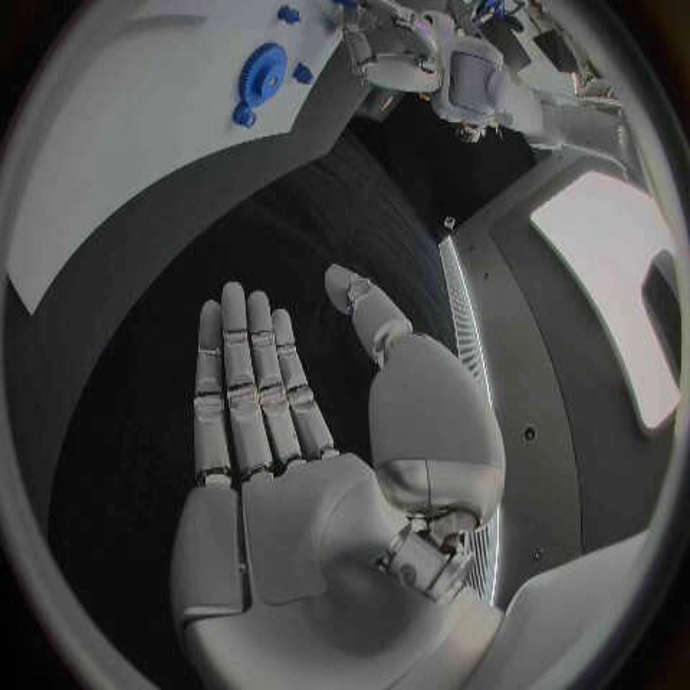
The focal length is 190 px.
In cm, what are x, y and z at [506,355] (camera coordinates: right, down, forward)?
(161.7, 8.6, 145.6)

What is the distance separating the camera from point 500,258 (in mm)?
1721

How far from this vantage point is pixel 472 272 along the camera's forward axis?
2110 millimetres

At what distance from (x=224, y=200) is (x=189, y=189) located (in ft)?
0.37

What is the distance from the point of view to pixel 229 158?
19.5 centimetres

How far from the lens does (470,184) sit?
1948 millimetres

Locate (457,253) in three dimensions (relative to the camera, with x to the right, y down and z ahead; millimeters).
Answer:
(1765, -1076, 2443)

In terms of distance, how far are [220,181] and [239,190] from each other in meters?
0.08

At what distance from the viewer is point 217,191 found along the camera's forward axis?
0.737ft

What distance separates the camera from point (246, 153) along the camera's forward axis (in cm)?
22.2

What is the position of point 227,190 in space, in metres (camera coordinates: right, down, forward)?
(-0.180, -0.201, 0.249)

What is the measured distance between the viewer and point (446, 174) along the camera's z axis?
6.550ft

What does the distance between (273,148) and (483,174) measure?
2941 millimetres

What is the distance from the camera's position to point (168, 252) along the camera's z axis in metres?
0.19

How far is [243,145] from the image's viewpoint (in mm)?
202

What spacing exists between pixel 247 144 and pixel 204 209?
9.9cm
